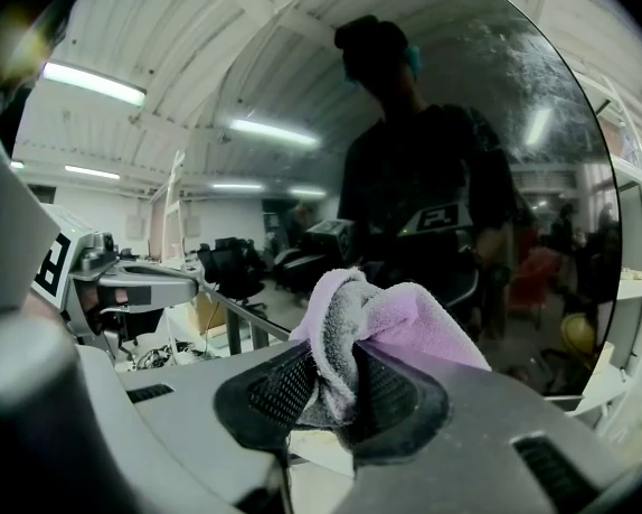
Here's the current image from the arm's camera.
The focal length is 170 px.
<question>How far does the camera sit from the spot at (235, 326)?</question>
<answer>65.5 cm</answer>
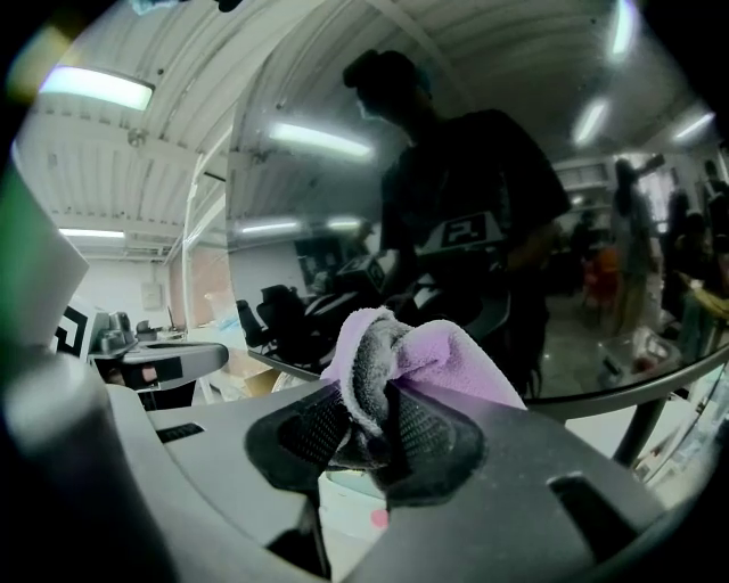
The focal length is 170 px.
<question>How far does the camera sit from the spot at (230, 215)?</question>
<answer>25.2 cm</answer>
